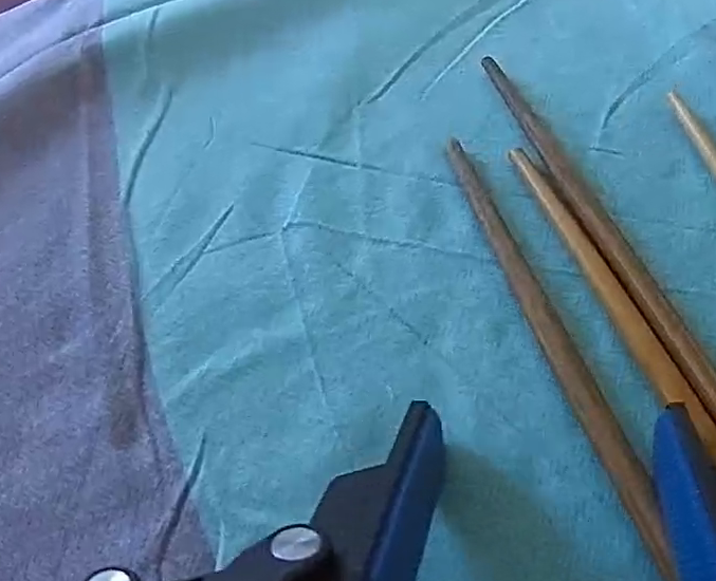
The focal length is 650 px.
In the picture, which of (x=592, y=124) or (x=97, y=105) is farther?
(x=97, y=105)

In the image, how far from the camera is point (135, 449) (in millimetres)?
137

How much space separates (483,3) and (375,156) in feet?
0.253

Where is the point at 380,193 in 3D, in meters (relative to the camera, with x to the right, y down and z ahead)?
(0.005, -0.024, 0.164)

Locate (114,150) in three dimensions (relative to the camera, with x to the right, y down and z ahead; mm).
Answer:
(-78, -41, 191)

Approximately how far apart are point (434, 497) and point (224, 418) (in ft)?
0.164

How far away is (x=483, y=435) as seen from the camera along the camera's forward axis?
0.126 m

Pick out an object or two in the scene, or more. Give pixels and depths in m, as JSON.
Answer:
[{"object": "desk", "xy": [11, 264], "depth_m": 0.174}]

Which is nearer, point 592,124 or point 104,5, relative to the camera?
point 592,124

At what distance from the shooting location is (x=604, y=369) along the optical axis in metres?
0.128

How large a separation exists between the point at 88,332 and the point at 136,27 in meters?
0.119

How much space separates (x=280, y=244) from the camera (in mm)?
160

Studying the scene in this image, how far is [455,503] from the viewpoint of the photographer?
0.119 meters

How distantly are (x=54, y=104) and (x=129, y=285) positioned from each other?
91 mm

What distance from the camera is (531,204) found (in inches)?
6.08

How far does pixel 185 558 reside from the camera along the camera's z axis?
0.122m

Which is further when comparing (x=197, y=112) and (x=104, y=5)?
(x=104, y=5)

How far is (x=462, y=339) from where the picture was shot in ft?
0.453
